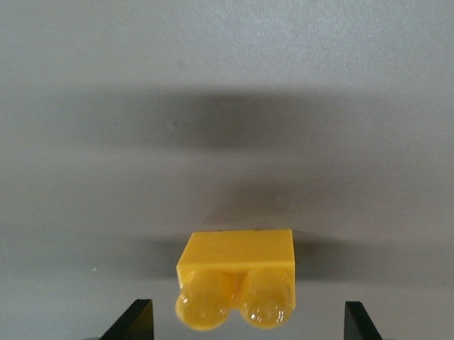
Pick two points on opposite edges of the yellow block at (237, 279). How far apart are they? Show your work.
Physical span: about 6.0 cm
Endpoints: (179, 281), (294, 278)
Span in pixels = sqrt((294 - 179)^2 + (281 - 278)^2) = 115 px
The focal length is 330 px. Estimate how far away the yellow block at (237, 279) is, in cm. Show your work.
Distance from the camera = focal length * physical span / span in pixels = 330 * 6.0 / 115 = 17.2 cm
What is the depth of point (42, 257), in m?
0.21
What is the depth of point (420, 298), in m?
0.22
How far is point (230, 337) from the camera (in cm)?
23.3
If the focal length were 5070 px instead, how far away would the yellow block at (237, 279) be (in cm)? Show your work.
Distance from the camera = focal length * physical span / span in pixels = 5070 * 6.0 / 115 = 264.5 cm
